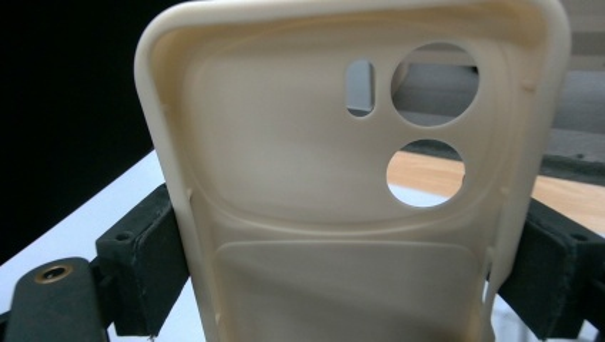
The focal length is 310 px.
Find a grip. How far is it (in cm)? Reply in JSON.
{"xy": [343, 187], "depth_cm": 7.4}
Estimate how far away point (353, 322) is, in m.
0.090
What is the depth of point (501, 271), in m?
0.075
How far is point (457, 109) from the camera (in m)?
1.573
